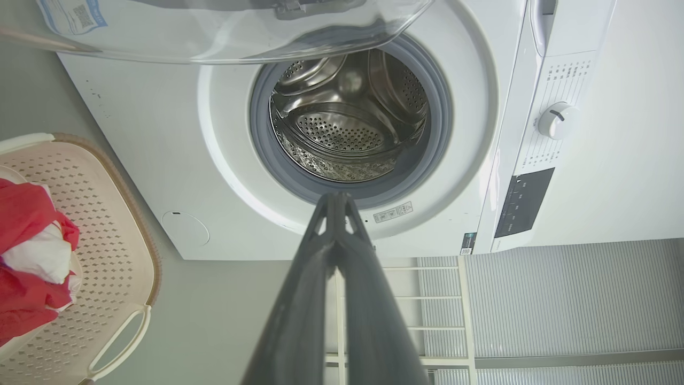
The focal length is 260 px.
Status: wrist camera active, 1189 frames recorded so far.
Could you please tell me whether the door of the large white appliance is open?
Yes, its door is open.
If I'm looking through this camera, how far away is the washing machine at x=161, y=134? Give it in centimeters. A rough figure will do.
Around 47 cm
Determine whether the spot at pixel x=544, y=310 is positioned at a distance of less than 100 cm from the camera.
No
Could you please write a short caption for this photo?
A gripper points towards an open white washing machine, with a basket of red and white laundry nearby.
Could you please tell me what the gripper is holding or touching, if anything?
Nothing
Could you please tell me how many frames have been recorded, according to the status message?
The status message says 1189 frames have been recorded.
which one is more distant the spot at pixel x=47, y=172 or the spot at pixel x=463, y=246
The spot at pixel x=463, y=246
